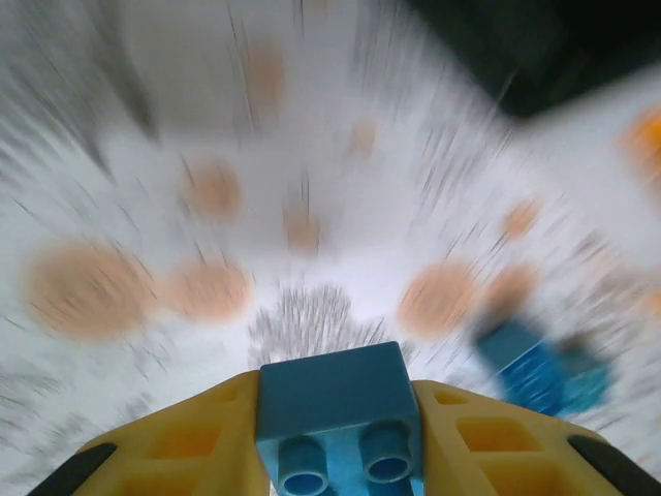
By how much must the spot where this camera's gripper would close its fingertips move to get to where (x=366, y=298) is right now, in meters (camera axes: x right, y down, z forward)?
(0.013, -0.012, 0.087)

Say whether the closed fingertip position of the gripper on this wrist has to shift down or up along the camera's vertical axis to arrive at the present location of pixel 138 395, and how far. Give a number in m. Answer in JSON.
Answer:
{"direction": "down", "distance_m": 0.027}

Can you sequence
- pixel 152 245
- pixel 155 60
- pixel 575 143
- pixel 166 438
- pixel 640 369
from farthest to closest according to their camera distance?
1. pixel 640 369
2. pixel 575 143
3. pixel 152 245
4. pixel 155 60
5. pixel 166 438

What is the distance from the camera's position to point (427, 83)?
150 millimetres

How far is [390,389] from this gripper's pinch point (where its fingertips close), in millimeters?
18

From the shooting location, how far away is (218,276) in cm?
15.6

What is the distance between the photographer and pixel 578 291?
0.223 meters

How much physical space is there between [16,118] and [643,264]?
299 mm

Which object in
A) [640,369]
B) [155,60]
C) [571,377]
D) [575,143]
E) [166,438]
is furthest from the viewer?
[640,369]

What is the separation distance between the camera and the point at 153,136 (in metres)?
0.130

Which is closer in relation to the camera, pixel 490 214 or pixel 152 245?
pixel 152 245

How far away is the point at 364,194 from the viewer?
0.526 ft

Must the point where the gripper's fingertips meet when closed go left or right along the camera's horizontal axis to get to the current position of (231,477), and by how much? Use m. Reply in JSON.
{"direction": "left", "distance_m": 0.016}

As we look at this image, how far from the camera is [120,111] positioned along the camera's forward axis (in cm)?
12.4

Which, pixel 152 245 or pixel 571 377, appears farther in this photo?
pixel 571 377

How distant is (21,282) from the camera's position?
0.444 ft

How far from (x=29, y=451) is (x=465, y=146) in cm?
21.6

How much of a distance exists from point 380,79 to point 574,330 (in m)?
0.190

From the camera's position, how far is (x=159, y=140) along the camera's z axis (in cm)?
13.1

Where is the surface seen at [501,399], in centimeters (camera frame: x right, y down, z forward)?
(9.9, 8.9, 23.6)

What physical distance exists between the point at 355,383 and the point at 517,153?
0.452 ft

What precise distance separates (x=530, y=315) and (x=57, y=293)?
0.722 ft

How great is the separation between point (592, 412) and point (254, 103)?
0.988 ft

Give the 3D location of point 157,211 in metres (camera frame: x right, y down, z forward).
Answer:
(-0.061, -0.013, 0.139)

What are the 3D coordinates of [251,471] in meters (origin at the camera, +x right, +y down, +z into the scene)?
(-0.014, 0.037, 0.067)

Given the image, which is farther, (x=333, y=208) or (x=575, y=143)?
(x=575, y=143)

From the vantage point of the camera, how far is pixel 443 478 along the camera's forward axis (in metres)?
0.063
